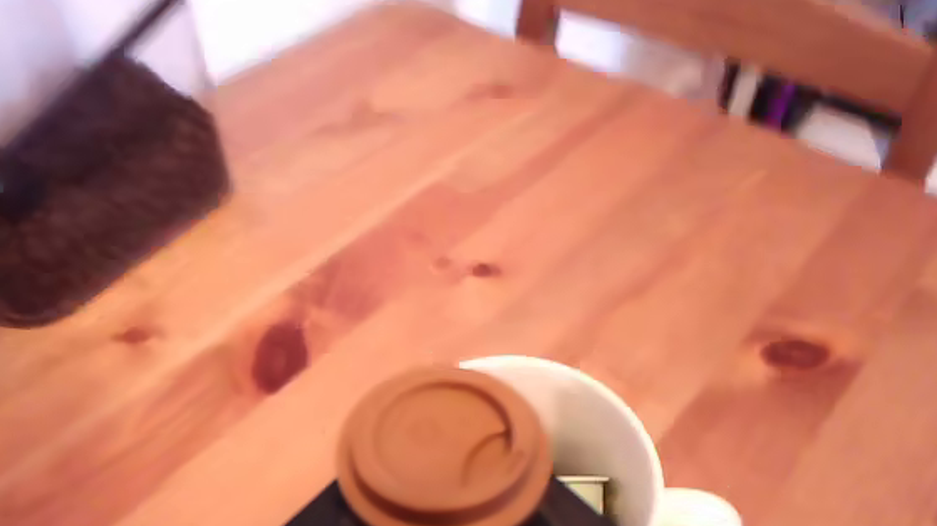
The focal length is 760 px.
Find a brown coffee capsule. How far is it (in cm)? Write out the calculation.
Location: (443, 454)
Edges: (336, 458), (552, 458)
Size in pixels = 552 - 336 = 216 px
Real size ≈ 3.1 cm
Distance from the camera = focal length × real size / size in pixels = 760 × 3.1 / 216 = 10.9 cm
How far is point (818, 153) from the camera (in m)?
0.439
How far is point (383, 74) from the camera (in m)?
0.522
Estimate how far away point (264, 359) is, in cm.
35.1
